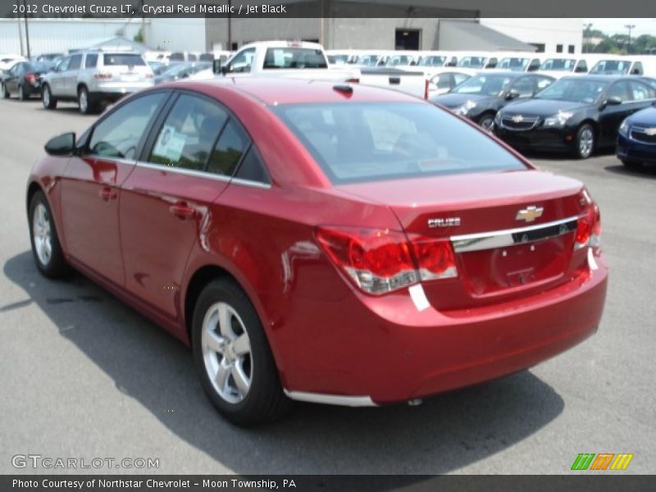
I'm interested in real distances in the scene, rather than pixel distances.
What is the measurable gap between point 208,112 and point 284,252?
4.26 ft

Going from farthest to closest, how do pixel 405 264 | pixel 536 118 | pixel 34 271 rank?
pixel 536 118 > pixel 34 271 > pixel 405 264

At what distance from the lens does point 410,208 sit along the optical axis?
3186 mm

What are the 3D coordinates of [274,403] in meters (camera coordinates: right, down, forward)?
(-0.25, 0.74, 3.58)

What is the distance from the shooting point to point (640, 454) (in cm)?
354

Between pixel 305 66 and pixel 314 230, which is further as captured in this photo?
pixel 305 66

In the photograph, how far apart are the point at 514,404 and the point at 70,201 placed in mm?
3393

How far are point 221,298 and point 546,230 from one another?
5.17 feet

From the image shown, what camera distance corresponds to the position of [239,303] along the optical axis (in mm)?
3592

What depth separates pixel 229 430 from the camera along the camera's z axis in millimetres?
3764

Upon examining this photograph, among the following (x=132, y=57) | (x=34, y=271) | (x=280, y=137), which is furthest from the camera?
(x=132, y=57)

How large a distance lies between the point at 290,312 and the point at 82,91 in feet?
73.0

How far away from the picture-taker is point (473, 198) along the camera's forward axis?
131 inches

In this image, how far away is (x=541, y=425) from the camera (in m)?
3.83

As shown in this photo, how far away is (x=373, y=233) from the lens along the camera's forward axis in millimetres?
3125

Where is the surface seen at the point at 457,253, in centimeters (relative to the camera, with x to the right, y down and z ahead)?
(55, 3, 324)

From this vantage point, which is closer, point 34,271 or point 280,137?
point 280,137

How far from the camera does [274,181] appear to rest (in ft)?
11.8

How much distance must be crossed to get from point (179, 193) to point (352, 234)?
137 cm

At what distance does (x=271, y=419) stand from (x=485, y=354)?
1.09 metres

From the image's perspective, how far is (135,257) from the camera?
15.0ft

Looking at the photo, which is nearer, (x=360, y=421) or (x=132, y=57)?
(x=360, y=421)

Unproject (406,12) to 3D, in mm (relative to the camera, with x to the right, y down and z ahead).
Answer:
(5937, -17685, 57812)
